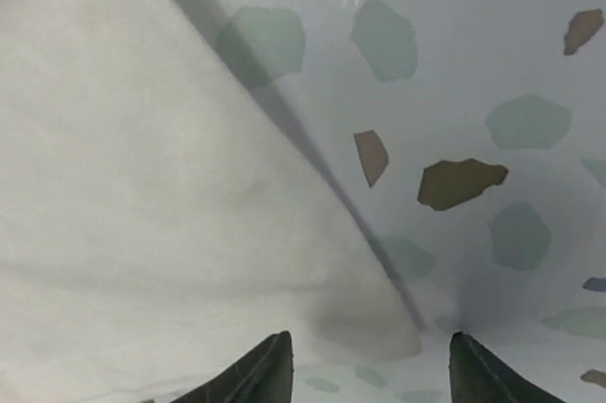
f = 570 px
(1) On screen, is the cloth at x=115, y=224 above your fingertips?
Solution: Yes.
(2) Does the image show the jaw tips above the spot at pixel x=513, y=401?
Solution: Yes.
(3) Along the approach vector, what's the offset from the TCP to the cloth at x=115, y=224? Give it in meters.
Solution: Looks like 0.031 meters.
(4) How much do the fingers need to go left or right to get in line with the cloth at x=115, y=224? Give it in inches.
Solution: 2.8 inches to the left, roughly.
